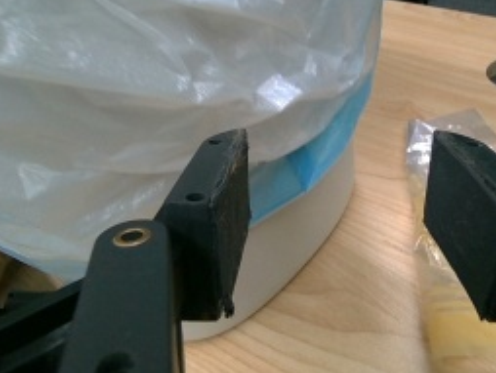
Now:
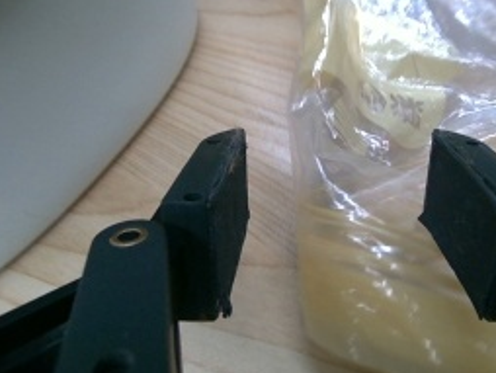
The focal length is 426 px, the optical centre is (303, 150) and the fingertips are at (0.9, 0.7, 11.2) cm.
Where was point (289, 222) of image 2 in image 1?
[415, 308]
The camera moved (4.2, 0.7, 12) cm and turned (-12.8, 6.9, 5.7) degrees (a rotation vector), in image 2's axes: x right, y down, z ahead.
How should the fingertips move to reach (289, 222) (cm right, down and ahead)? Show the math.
Match in image 1: (415, 308)
Lens distortion: small
Corrected for the turn = (415, 308) rotated by (12.8, -6.9, -5.7) degrees = (367, 196)
Parallax in x = 367 - 289 = 78 px
Pixels from centre = 367 - 303 = 64 px
Depth = (focal length * move right - pixels from centre * move ahead) / parallax = (426 * 4.2 - 64 * 12) / 78 = (1789.2 - 768) / 78 = 1021.2 / 78 = 13.1 cm
Right of the camera = (x - centre x) * depth / focal length = (289 - 303) * 13.1 / 426 = -0.4 cm
Down from the camera = (y - centre y) * depth / focal length = (222 - 150) * 13.1 / 426 = 2.2 cm
Offset = (right, down, depth) - fingertips = (-0.4, 2.2, 13.1) - (0.9, 0.7, 11.2) = (-1.3, 1.5, 1.9) cm
Would the fingertips close on that exact spot? no
